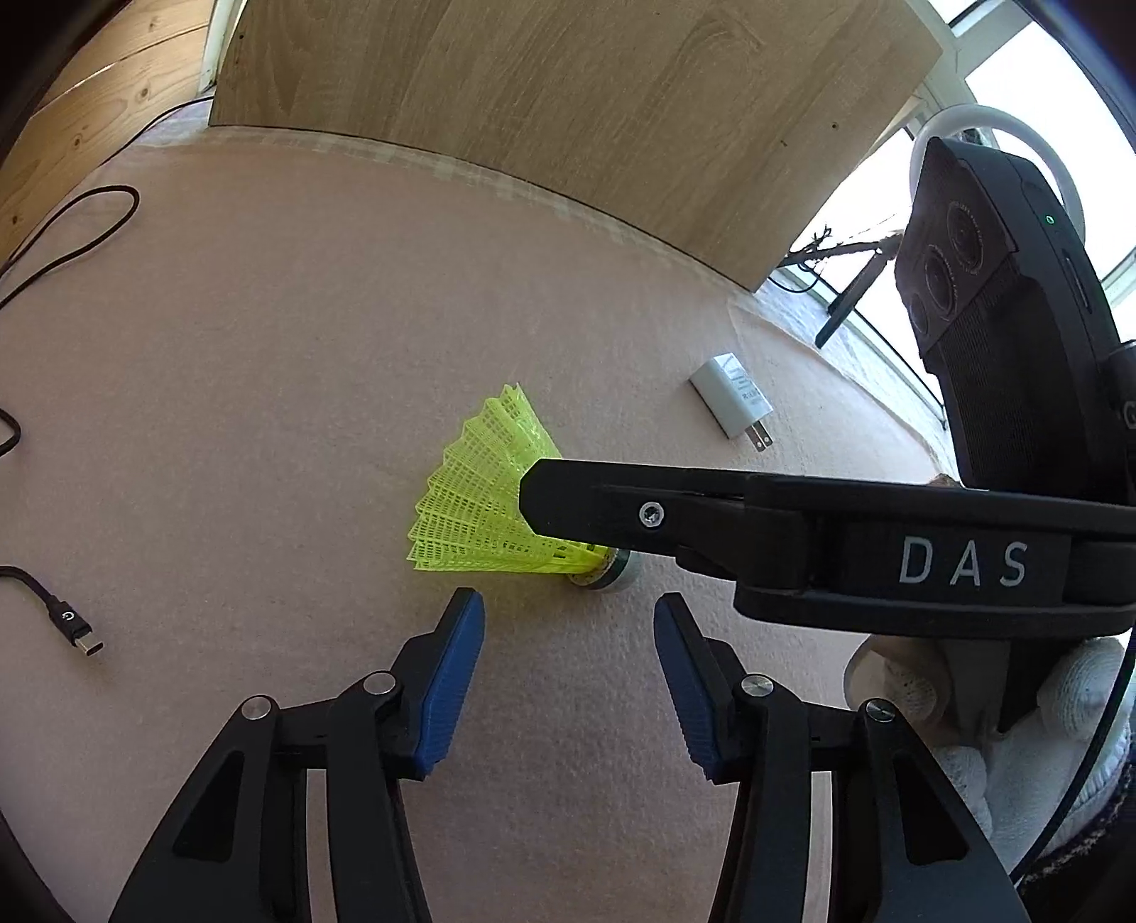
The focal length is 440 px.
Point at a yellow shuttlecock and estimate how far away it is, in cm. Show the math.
Position in the image: (471, 527)
Edges: (509, 572), (515, 386)
Size in pixels = sqrt((515 - 509)^2 + (572 - 386)^2) = 186 px
Real size: about 5.5 cm
Distance from the camera = focal length * real size / size in pixels = 440 * 5.5 / 186 = 13.0 cm
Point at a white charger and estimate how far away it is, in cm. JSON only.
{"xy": [723, 383], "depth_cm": 24.2}
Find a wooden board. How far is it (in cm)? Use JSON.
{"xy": [708, 123], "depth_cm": 25.2}
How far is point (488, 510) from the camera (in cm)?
12.2
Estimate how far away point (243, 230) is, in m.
0.153
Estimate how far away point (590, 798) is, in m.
0.130
